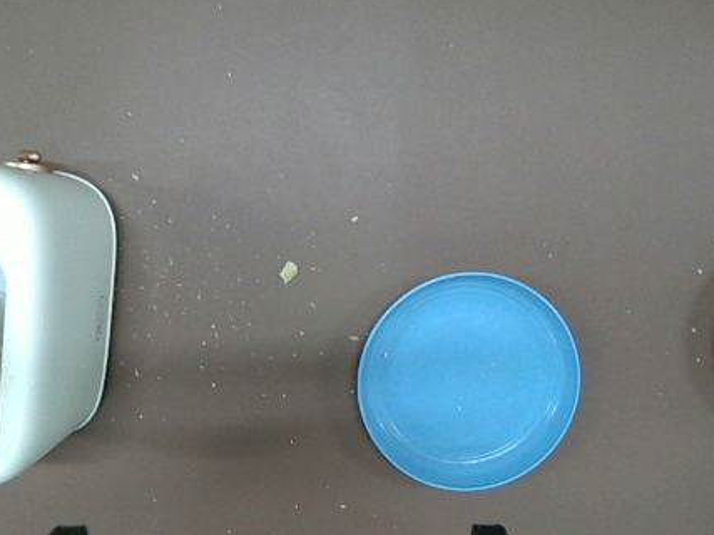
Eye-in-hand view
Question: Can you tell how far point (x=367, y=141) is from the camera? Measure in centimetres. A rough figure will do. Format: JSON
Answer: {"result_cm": 58}

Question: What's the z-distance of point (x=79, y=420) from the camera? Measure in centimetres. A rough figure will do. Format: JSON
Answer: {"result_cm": 53}

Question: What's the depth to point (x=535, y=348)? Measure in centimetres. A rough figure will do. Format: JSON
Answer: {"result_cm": 59}

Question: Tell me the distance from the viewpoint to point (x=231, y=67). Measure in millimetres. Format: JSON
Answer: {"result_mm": 562}

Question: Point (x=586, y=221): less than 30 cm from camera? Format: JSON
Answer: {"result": false}

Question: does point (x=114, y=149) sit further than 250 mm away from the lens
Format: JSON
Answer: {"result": true}

